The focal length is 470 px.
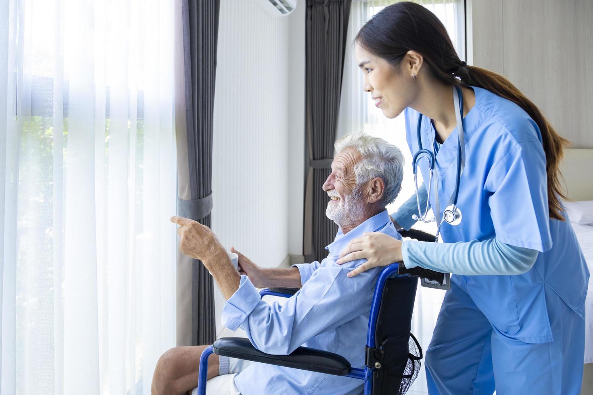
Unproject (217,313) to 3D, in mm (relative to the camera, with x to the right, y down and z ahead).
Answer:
(-476, 702, 2834)

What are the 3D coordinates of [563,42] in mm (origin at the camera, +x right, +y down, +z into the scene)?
(2156, -1250, 3797)

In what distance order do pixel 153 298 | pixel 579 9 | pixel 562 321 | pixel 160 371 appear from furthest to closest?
pixel 579 9 > pixel 153 298 > pixel 160 371 > pixel 562 321

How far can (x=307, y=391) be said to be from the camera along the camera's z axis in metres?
1.27

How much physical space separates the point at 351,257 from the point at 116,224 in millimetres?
964

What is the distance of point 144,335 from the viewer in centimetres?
196

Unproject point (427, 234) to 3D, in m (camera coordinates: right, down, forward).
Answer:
(0.46, 0.13, 1.64)

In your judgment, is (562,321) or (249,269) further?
(249,269)

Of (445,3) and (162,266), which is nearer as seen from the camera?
(162,266)

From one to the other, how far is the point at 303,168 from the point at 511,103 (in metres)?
3.52

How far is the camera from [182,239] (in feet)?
4.28

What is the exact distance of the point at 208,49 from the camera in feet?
7.25

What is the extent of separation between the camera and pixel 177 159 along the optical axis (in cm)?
212

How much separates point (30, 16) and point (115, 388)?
4.25 feet

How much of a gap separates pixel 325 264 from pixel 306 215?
324cm

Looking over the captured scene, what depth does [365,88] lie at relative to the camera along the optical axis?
1286mm

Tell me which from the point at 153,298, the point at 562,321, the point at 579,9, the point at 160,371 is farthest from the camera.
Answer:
the point at 579,9

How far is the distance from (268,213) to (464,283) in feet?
8.82

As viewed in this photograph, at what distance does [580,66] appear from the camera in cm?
382

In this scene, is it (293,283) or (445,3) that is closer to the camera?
(293,283)

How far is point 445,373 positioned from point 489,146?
0.75m

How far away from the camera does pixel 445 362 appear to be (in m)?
1.46

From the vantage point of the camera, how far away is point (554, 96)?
381cm
